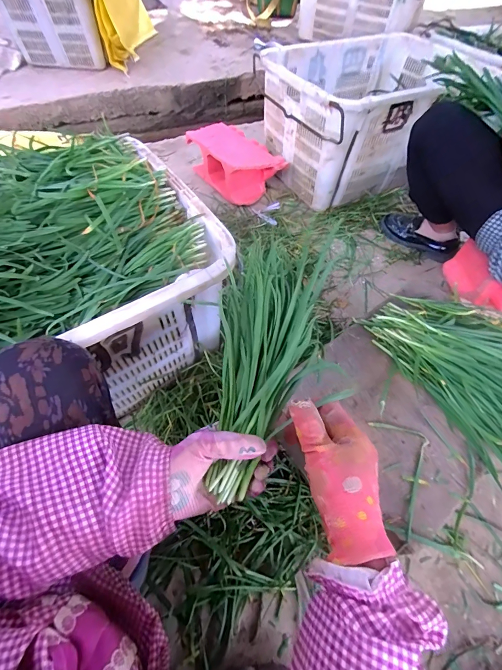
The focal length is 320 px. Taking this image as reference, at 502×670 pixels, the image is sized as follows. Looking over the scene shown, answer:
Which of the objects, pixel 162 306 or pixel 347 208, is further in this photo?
pixel 347 208

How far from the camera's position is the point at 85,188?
0.498m

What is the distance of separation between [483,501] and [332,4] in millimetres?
2300

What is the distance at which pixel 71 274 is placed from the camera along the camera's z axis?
19.38 inches

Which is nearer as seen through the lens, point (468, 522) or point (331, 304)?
point (468, 522)

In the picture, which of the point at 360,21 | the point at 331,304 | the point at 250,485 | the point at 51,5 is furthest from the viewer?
the point at 360,21

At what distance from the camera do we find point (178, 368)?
66.9 cm

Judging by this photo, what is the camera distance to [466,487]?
1.507 feet

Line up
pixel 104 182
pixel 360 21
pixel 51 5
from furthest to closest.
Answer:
pixel 360 21 → pixel 51 5 → pixel 104 182

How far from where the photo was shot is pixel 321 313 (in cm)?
87.9

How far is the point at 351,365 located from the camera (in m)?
0.565

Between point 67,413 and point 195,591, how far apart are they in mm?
429

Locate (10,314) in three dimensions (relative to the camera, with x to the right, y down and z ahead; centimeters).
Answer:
(-33.4, -2.9, 43.2)

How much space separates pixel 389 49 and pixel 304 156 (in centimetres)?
66.1

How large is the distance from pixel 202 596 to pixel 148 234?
62.5 cm

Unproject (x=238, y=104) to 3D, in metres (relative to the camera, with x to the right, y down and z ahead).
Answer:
(-0.070, -1.223, 1.648)

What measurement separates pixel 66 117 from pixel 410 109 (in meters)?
1.411

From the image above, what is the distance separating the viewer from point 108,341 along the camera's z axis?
466 millimetres

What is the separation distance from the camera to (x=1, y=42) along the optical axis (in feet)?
4.354

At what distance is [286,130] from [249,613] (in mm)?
1241

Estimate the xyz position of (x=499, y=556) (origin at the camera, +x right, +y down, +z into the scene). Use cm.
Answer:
(45.8, 40.7, 60.1)

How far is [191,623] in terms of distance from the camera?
52.9 centimetres
